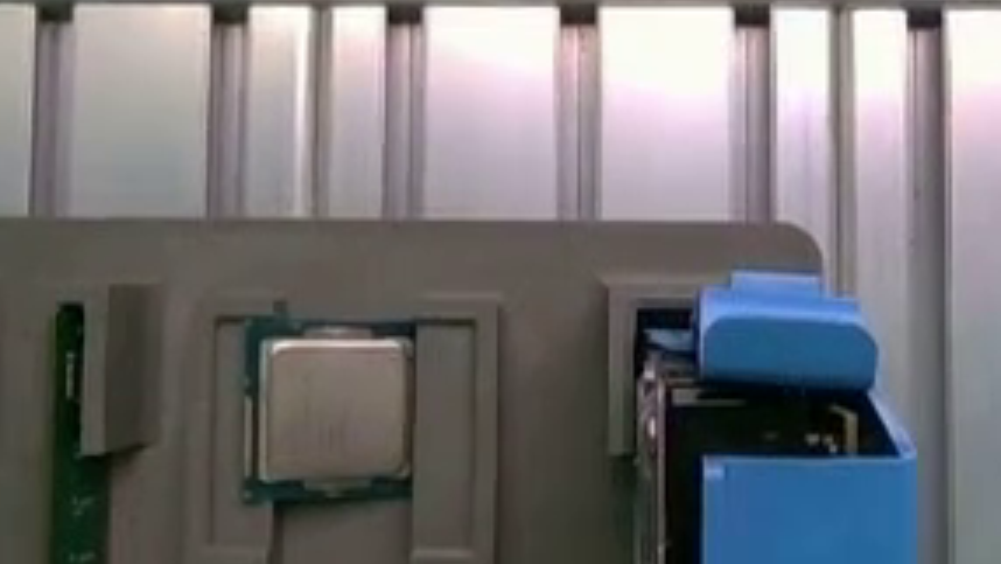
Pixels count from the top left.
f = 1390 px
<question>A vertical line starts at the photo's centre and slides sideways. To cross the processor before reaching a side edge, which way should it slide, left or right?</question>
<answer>Left</answer>
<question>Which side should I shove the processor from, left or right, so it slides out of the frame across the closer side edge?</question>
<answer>Right</answer>
